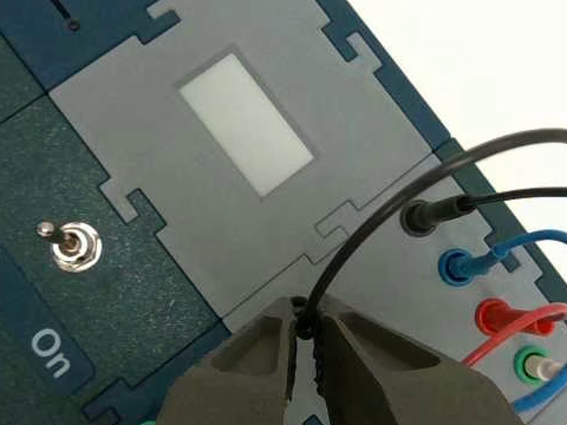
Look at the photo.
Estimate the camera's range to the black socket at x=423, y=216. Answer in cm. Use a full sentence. Along the camera's viewing axis, the black socket at x=423, y=216 is 17.7 cm out.
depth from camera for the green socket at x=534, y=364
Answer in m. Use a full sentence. Along the camera's viewing axis, the green socket at x=534, y=364 is 0.182 m out.
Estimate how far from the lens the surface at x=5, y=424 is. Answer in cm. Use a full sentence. The surface at x=5, y=424 lies at roughly 16.0 cm from the camera.
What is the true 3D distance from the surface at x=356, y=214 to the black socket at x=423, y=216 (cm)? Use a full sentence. A string stretched from the surface at x=356, y=214 to the black socket at x=423, y=216 would measure 2.4 cm.
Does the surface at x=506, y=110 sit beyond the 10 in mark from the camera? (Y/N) N
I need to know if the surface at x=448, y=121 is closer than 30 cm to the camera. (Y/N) Y
